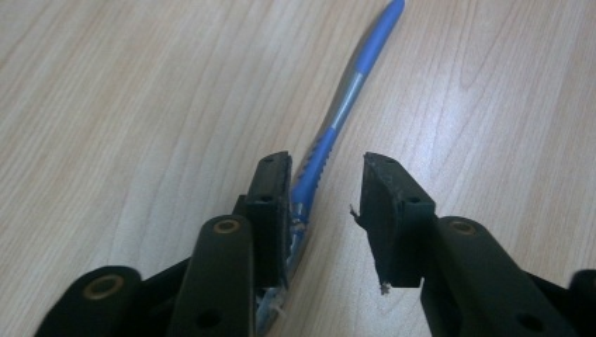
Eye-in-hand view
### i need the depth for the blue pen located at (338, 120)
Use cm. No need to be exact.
Approx. 14 cm.

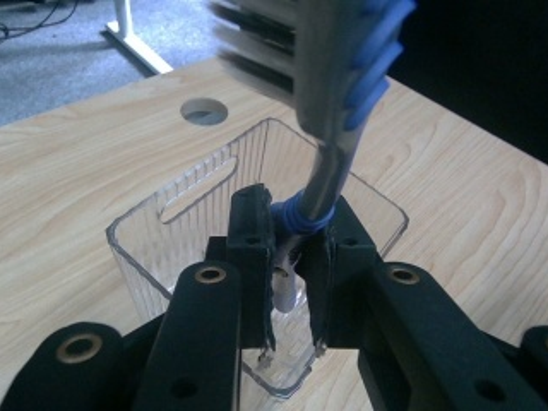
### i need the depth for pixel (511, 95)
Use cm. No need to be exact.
Approx. 111 cm.

